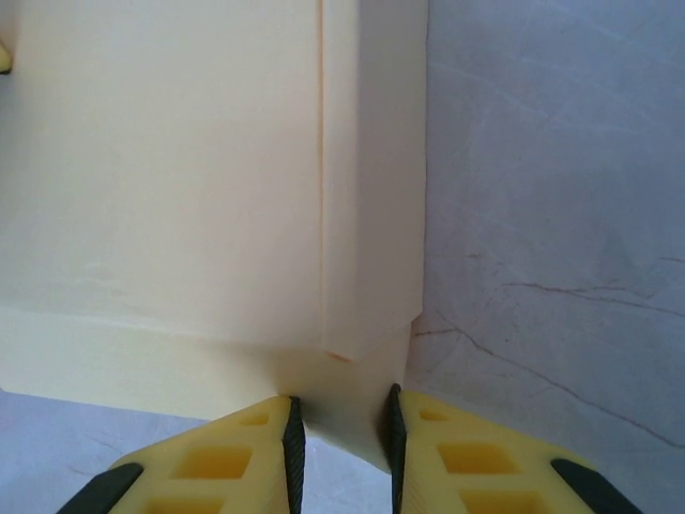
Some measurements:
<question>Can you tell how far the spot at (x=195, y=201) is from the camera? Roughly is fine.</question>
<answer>9 centimetres</answer>
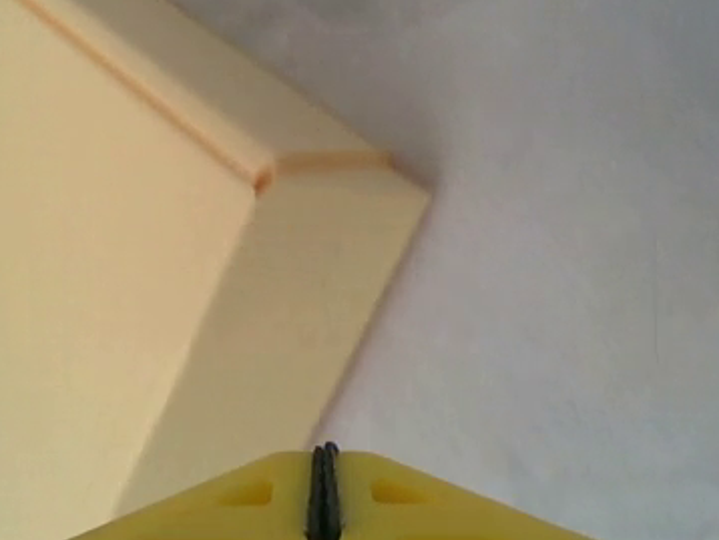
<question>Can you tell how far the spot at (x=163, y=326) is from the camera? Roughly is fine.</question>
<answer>13 centimetres</answer>
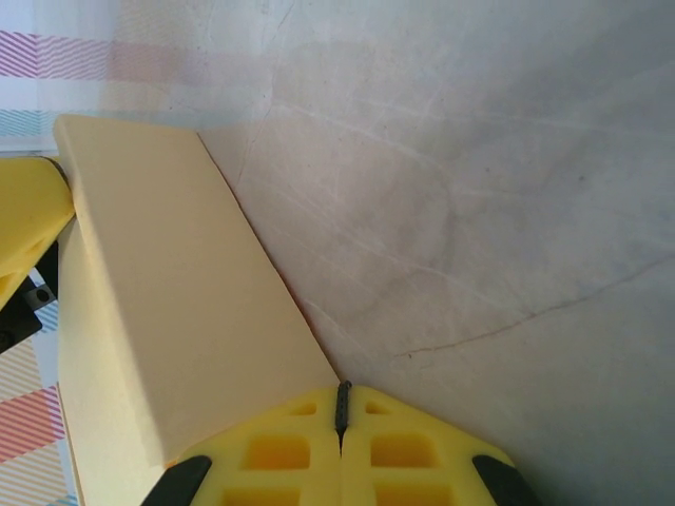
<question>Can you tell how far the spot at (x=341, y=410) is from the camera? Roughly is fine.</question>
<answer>8 centimetres</answer>
